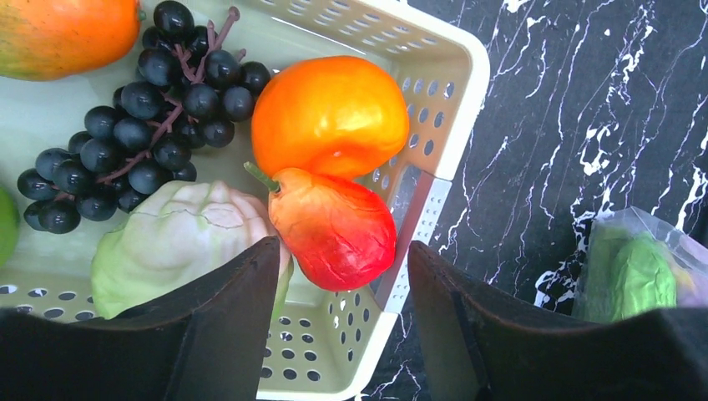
1. What's the camera depth reading for the spot at pixel x=239, y=307? I need it in mm.
The range from the camera to the spot at pixel x=239, y=307 is 96 mm.
2. Measure the straight-line distance from the spot at pixel x=636, y=272 to the spot at pixel x=239, y=307. I need it in mm.
The spot at pixel x=636, y=272 and the spot at pixel x=239, y=307 sit about 295 mm from each other.
3. How far away does the spot at pixel x=218, y=47 sit from the point where this was shot? I need it in mm.
The spot at pixel x=218, y=47 sits 179 mm from the camera.
4. Nearer to camera: the spot at pixel x=688, y=271, or the spot at pixel x=439, y=205?
In this photo, of the spot at pixel x=688, y=271 and the spot at pixel x=439, y=205, the one closer to the camera is the spot at pixel x=439, y=205.
5. Need depth of the spot at pixel x=121, y=108 from the camera. I need it in mm.
The distance between the lens and the spot at pixel x=121, y=108 is 187 mm.
6. Quick one: depth of the spot at pixel x=312, y=358? I need it in mm.
Seen from the camera, the spot at pixel x=312, y=358 lies at a depth of 230 mm.
